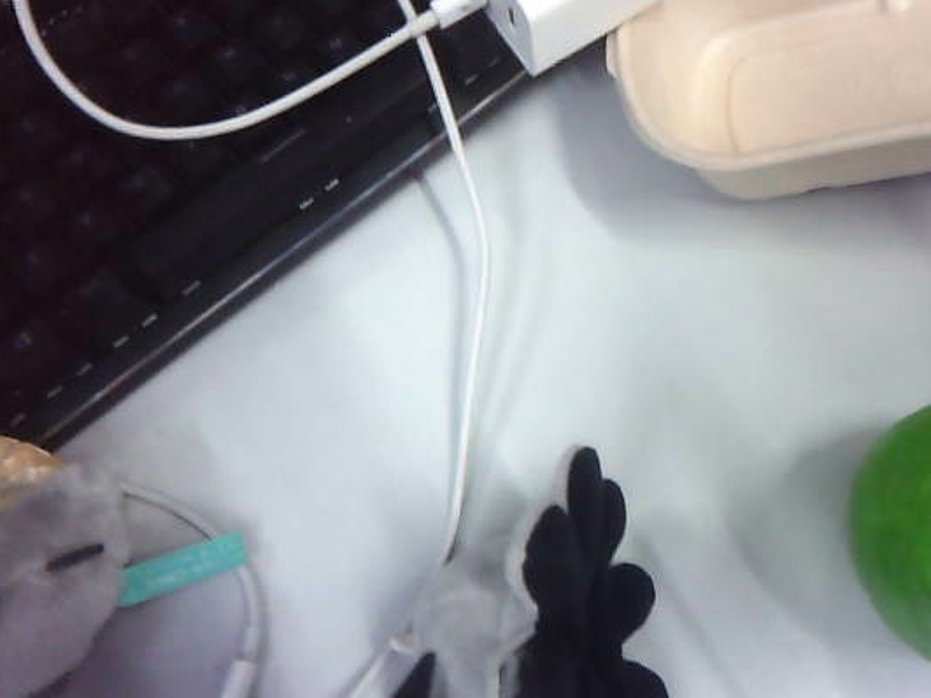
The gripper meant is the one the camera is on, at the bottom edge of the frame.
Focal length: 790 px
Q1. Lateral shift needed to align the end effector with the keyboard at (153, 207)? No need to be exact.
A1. 11 cm left, more or less.

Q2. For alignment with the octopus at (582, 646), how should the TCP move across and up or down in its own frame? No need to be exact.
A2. Go 2 cm right and 8 cm down.

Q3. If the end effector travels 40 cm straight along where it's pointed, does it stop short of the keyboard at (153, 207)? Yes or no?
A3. No.

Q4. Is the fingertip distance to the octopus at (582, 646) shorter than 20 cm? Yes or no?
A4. Yes.

